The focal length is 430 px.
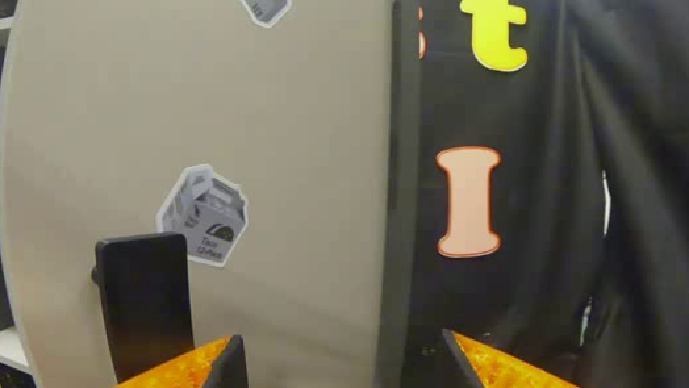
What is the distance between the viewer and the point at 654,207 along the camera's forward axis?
74.5 centimetres

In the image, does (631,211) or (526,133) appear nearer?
(631,211)

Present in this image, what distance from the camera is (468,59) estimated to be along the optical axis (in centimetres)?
100.2

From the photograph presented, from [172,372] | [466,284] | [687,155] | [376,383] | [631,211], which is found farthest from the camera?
[466,284]

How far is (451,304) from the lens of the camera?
0.98m

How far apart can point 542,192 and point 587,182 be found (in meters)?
0.12

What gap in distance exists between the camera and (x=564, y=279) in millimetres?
962

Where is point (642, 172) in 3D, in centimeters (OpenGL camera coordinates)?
(67.9, 4.2, -78.9)

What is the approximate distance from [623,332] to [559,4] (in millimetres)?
1073

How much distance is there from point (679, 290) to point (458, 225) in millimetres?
550

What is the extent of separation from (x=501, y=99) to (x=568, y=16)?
427 millimetres

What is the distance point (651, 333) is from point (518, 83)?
30.90 inches

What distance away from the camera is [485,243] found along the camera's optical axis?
3.279 feet

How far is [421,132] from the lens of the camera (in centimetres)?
96.9

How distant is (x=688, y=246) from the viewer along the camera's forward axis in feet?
2.08

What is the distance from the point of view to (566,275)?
3.160 ft

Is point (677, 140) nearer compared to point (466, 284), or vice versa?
point (677, 140)

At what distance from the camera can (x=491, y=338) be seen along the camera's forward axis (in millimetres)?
1006

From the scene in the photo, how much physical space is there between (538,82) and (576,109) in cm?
13.7

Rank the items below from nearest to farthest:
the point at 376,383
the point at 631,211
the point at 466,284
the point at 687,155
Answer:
the point at 376,383
the point at 687,155
the point at 631,211
the point at 466,284

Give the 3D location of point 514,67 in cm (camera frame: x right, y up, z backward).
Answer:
(46.3, 38.1, -102.5)

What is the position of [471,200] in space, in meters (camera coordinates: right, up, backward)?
(0.309, -0.021, -0.992)
